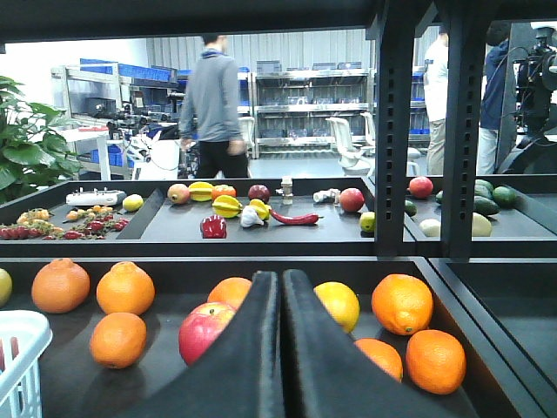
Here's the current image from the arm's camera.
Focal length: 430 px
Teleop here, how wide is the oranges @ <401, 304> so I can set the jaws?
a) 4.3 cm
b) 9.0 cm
b)
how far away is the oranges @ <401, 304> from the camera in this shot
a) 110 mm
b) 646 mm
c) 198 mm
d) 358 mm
b)
